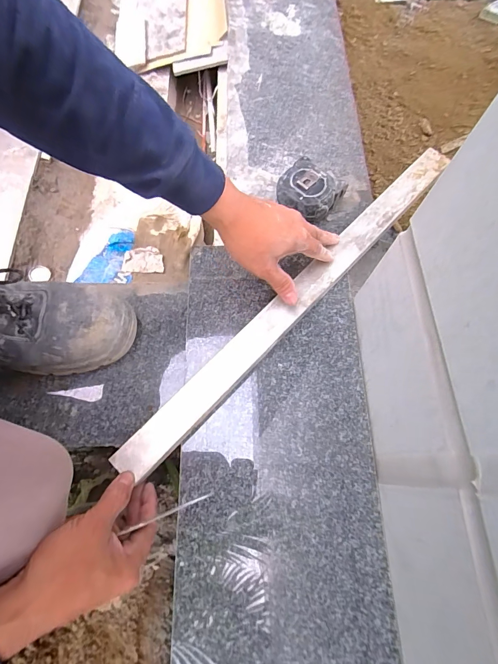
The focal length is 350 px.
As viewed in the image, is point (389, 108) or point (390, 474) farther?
point (389, 108)

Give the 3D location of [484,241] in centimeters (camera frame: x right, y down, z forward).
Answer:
(14.9, -5.7, 22.0)

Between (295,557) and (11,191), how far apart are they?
2.07 metres

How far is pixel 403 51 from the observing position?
2.927ft

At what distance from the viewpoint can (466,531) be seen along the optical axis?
241 millimetres

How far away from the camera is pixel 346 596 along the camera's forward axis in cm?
34.0

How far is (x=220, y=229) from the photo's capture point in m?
0.34

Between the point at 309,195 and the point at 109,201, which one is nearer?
the point at 309,195

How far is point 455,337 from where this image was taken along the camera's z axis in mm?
249

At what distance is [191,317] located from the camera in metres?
0.44

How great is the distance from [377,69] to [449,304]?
921 mm

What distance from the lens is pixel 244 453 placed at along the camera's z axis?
38.5cm

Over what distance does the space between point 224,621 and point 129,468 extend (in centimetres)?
16.9

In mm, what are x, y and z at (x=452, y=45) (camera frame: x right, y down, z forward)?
(527, -739, 901)

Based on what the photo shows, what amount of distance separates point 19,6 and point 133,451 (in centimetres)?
34.6

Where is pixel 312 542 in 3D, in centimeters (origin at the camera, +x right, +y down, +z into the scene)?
(6.5, 21.4, 35.5)

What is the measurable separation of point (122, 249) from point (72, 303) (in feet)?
4.50

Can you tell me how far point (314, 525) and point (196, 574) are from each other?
0.13 m

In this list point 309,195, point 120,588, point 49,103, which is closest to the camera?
point 49,103

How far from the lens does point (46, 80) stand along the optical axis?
0.714 feet

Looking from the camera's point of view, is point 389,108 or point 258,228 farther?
point 389,108

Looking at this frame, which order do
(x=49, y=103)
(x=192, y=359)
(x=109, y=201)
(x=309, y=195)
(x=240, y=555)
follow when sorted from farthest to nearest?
(x=109, y=201), (x=309, y=195), (x=192, y=359), (x=240, y=555), (x=49, y=103)

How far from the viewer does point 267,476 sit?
1.237ft
